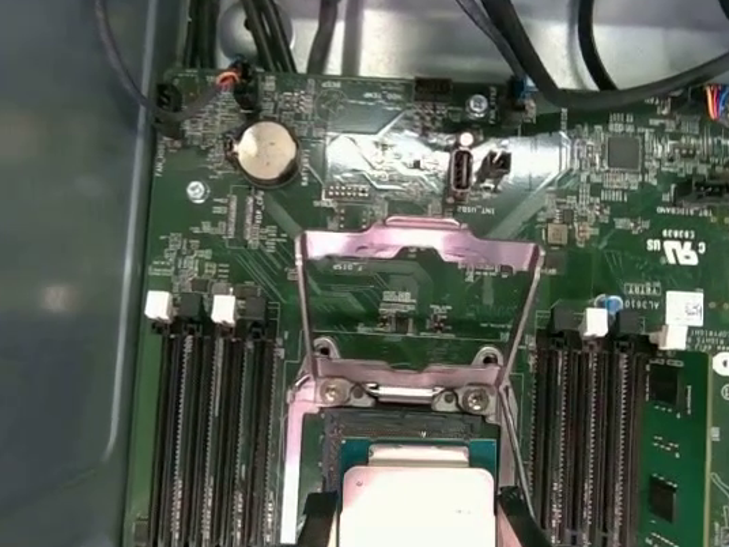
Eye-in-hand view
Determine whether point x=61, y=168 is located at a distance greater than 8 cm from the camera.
yes
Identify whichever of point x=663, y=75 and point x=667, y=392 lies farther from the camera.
point x=663, y=75
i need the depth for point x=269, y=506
approximately 17.5 cm
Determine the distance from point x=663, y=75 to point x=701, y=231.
approximately 6.3 cm
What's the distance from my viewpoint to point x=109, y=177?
approximately 16.5 cm
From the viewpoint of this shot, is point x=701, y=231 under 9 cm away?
no
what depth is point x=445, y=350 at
approximately 17.9 cm
